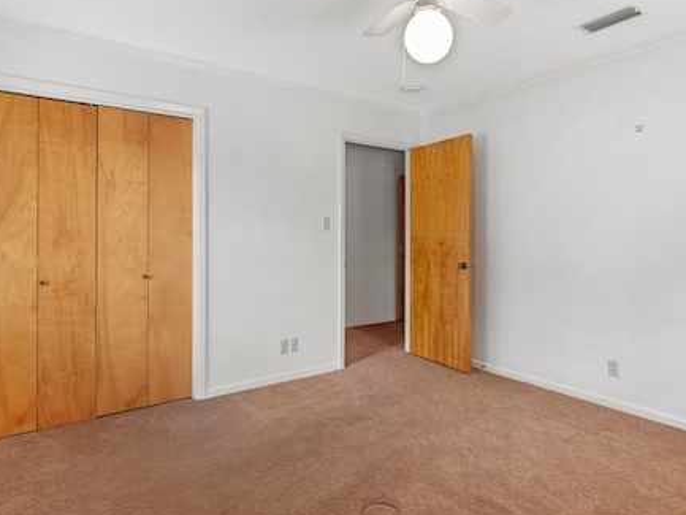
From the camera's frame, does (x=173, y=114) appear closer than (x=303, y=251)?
Yes

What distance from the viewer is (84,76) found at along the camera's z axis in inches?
117

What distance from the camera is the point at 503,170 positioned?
12.5ft

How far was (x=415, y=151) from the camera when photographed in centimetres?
436

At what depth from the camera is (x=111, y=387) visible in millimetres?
3191

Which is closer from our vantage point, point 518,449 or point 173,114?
point 518,449

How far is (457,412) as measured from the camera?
311 centimetres

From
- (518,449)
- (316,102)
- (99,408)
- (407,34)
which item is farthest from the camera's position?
(316,102)

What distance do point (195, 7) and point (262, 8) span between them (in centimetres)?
36

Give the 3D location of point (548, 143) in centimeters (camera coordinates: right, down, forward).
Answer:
(162, -90, 347)

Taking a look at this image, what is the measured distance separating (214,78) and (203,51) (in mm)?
305

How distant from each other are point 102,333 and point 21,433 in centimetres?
69

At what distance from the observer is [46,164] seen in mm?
2910

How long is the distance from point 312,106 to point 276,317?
5.91 feet

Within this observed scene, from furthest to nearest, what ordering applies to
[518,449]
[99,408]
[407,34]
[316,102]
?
[316,102] → [99,408] → [518,449] → [407,34]

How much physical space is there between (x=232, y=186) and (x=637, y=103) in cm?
292

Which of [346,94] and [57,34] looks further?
[346,94]

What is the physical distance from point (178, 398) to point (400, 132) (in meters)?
3.03

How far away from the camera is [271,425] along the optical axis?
2.99 meters

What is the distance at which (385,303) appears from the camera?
6334 mm

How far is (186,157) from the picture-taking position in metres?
3.36

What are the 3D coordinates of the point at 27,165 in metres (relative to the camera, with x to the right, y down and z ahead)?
(-1.89, -0.56, 2.86)

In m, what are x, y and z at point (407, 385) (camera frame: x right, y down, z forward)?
(0.52, 1.01, 3.66)
